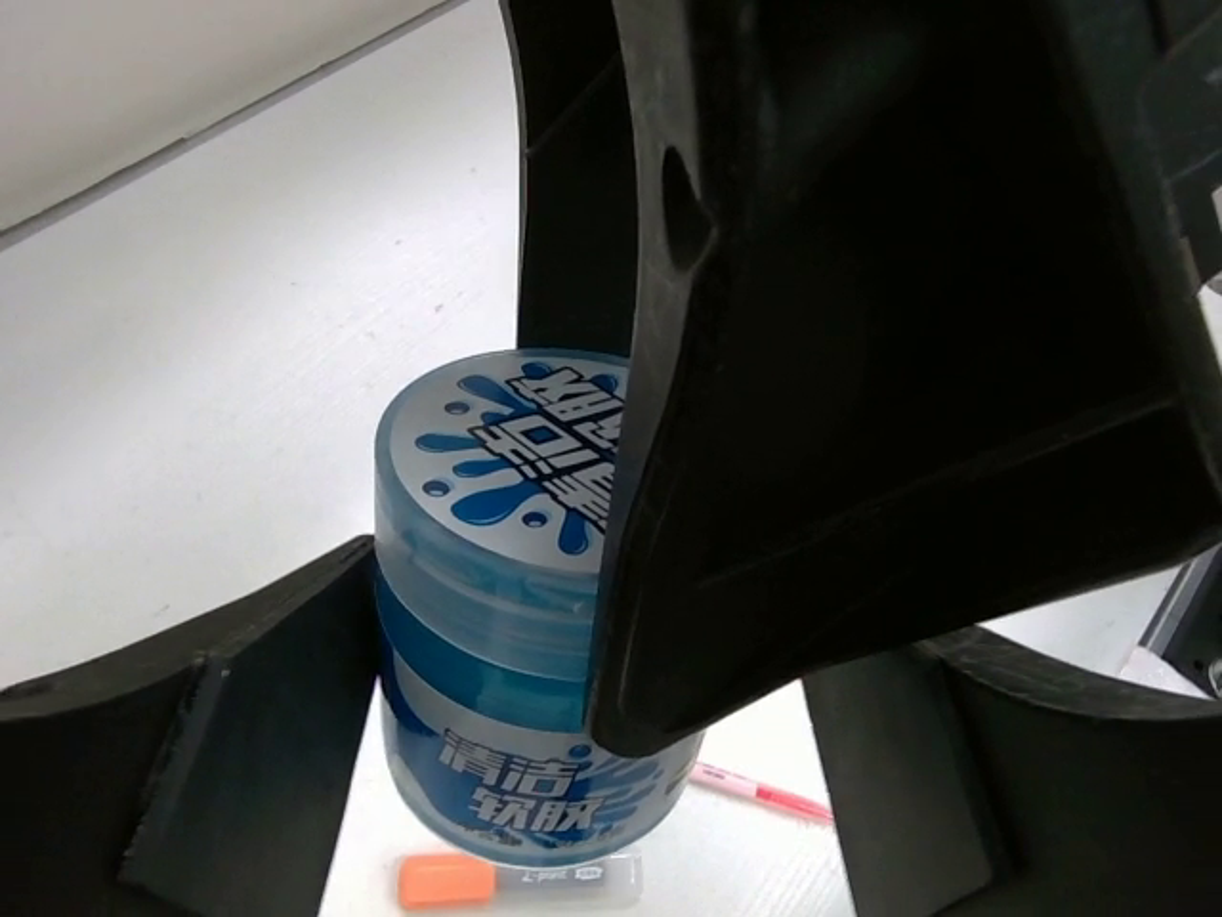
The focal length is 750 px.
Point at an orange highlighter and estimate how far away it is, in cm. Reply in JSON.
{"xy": [434, 879], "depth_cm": 35.1}
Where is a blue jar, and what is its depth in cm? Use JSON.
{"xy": [499, 444], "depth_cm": 11.0}
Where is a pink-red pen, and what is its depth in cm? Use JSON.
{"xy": [749, 784], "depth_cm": 39.4}
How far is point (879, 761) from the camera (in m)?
0.100
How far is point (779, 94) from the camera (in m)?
0.047
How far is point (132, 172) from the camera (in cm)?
51.8
